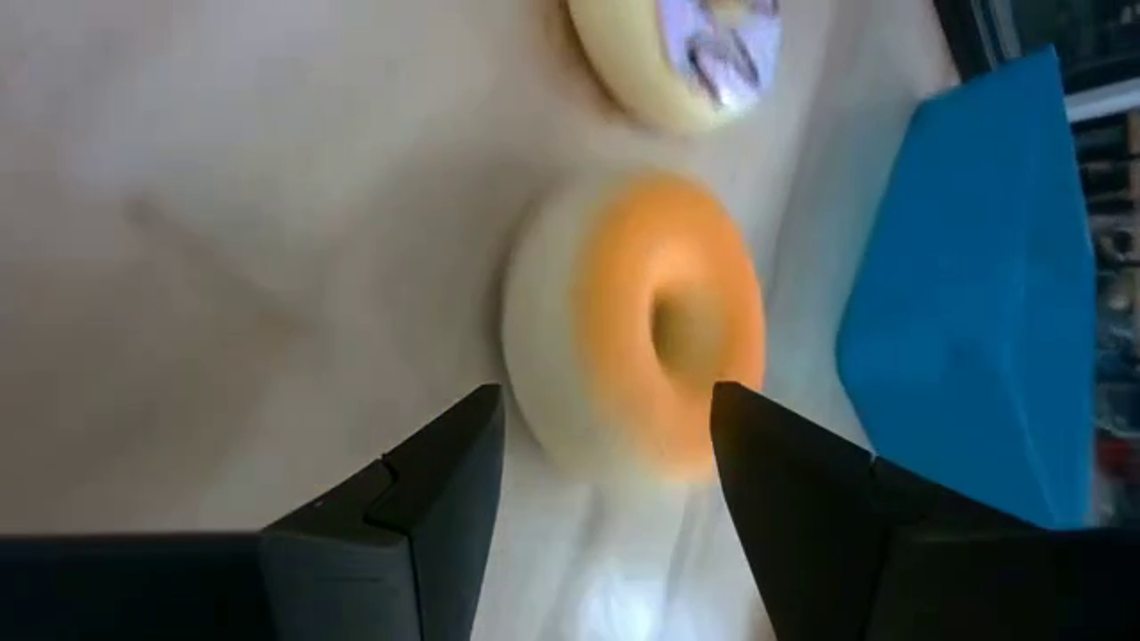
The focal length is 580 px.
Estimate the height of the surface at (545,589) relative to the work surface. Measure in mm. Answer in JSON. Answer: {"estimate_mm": 0}
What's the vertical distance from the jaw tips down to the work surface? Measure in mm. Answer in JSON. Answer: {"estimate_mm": 39}
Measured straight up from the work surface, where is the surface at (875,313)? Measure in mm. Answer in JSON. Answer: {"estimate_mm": 20}
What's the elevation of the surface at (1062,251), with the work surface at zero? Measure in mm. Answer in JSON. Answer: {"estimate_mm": 63}
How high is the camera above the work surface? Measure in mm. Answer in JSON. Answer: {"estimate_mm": 111}
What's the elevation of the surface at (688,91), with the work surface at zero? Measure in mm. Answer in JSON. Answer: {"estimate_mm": 24}
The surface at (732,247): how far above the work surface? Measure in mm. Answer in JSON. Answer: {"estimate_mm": 30}
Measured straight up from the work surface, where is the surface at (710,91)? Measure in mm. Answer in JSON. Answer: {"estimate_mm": 26}
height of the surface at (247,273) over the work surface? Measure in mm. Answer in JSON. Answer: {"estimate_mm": 0}
